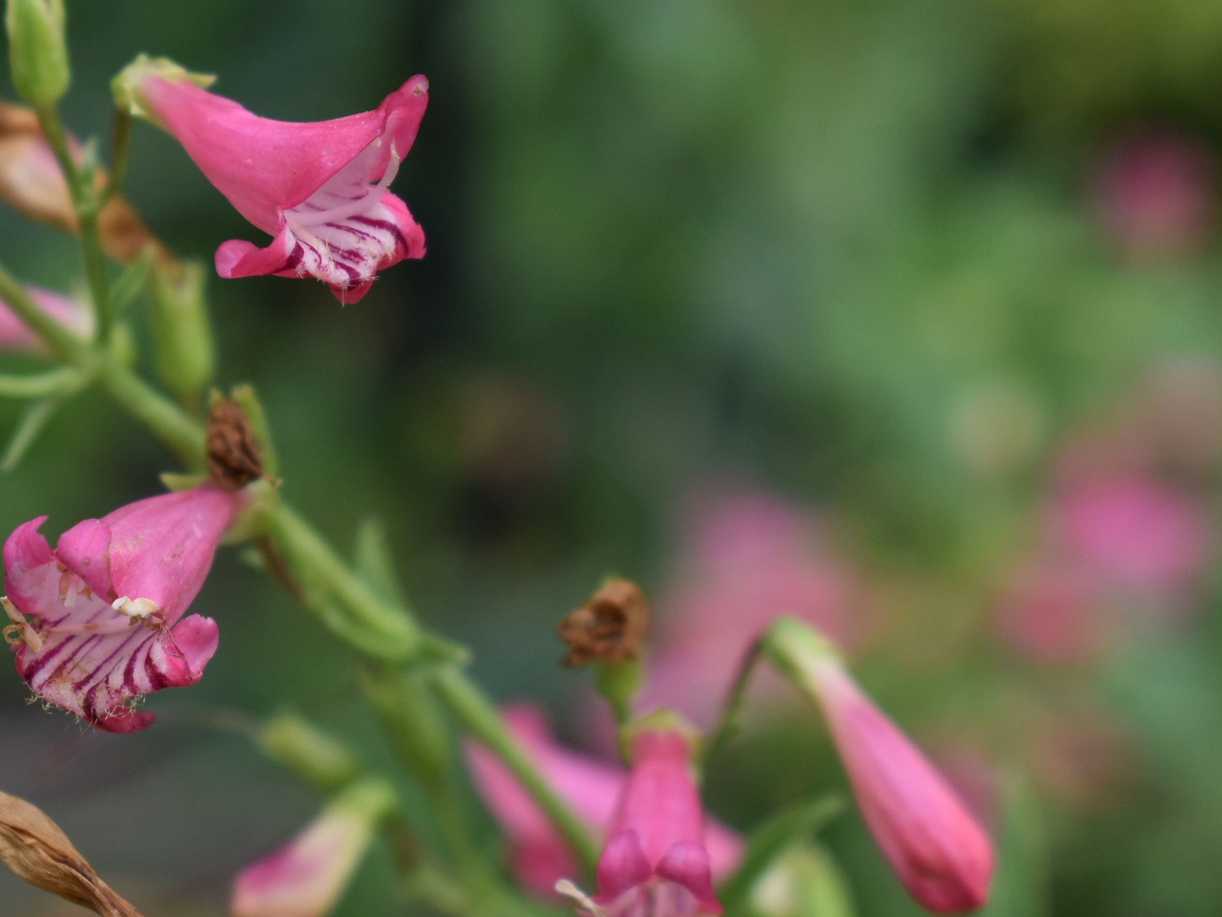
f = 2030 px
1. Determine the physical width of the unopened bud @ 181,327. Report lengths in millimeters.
~4 millimeters.
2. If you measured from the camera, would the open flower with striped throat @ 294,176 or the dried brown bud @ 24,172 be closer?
The open flower with striped throat.
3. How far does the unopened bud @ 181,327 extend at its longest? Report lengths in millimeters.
~11 millimeters.
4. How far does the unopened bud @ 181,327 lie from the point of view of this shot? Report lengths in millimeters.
~146 millimeters.
